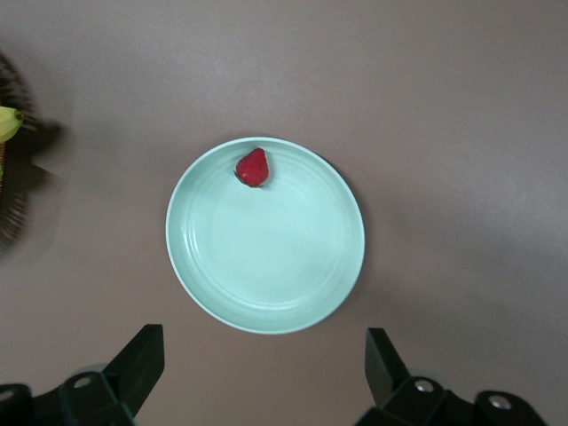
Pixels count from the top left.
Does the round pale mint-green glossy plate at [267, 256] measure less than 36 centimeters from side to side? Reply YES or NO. YES.
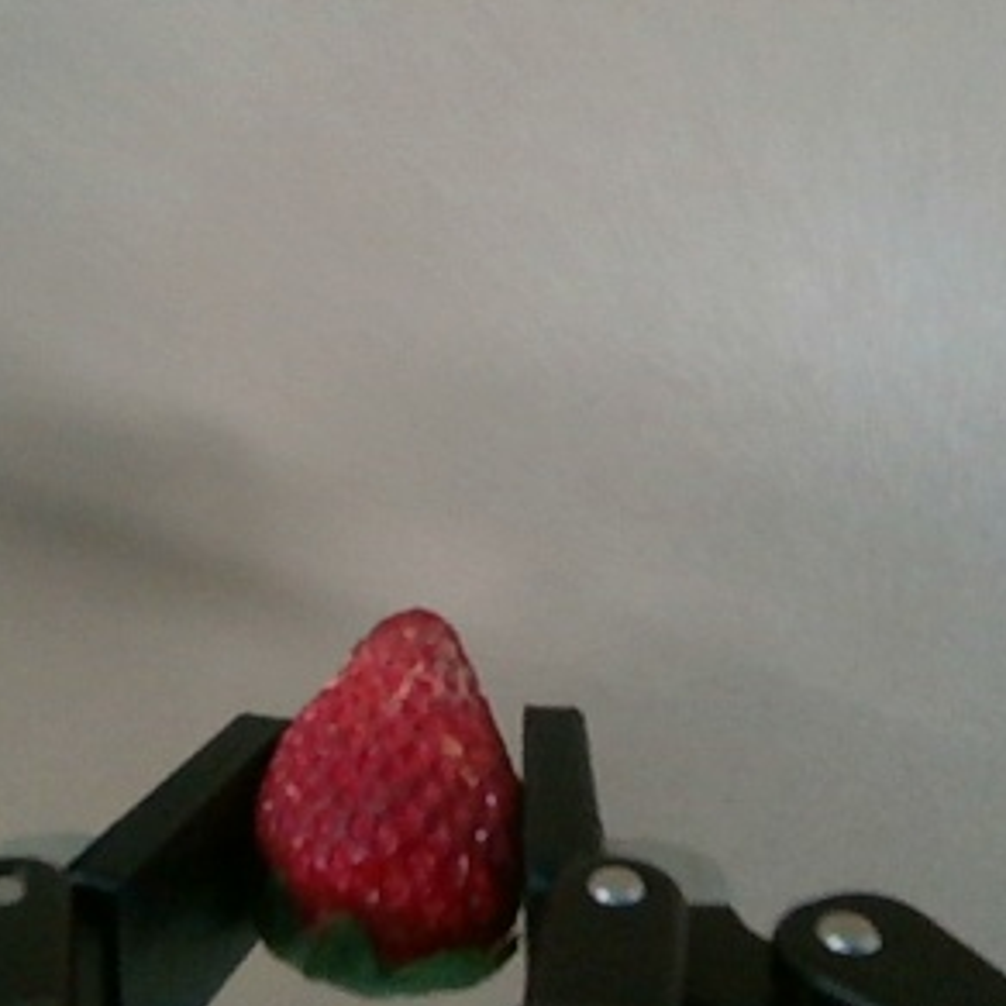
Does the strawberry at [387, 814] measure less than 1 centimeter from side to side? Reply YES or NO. NO.
